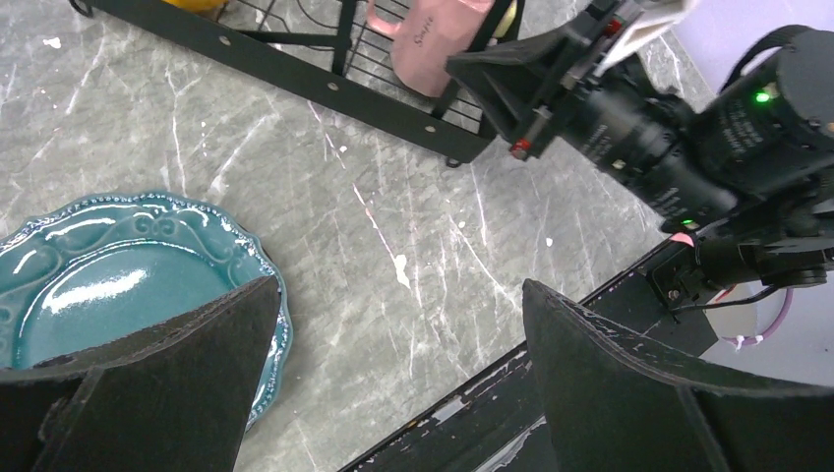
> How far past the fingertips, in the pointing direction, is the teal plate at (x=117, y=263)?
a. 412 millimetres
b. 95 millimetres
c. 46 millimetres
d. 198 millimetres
b. 95 millimetres
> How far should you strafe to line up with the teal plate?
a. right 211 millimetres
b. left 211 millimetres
b. left 211 millimetres
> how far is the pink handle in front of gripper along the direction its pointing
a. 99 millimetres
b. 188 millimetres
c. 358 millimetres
c. 358 millimetres
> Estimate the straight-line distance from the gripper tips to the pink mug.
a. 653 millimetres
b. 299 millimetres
b. 299 millimetres
